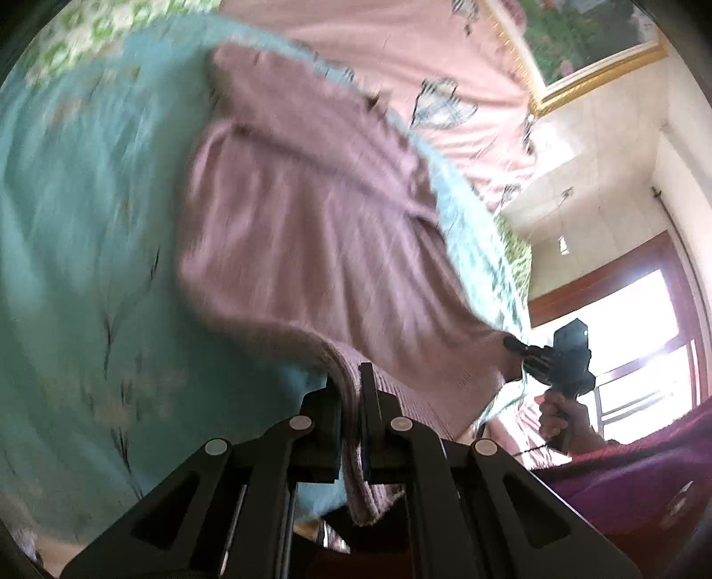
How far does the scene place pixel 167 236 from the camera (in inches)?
6.96

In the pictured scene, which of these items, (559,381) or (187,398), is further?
(559,381)

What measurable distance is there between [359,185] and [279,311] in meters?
0.231

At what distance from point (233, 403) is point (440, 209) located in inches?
22.97

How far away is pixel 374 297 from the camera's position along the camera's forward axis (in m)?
0.297

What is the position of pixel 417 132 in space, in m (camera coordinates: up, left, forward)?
(0.474, -0.188, 0.656)

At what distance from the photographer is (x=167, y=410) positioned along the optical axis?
13.7 centimetres

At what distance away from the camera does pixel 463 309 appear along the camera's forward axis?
0.388 meters

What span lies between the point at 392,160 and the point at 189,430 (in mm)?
515

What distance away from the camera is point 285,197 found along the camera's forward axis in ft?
0.861

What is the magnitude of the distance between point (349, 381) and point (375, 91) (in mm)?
678

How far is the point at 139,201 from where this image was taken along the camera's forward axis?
0.164 meters

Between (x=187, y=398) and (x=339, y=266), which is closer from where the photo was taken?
(x=187, y=398)

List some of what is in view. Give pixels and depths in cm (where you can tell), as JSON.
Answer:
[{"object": "pink pillow", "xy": [401, 58]}, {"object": "mauve knitted sweater", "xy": [321, 250], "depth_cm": 26.4}]

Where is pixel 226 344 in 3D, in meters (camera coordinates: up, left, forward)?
(-0.031, 0.090, 0.184)

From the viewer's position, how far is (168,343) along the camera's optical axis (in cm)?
15.3

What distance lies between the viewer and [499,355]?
0.380m

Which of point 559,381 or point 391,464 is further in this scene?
point 559,381
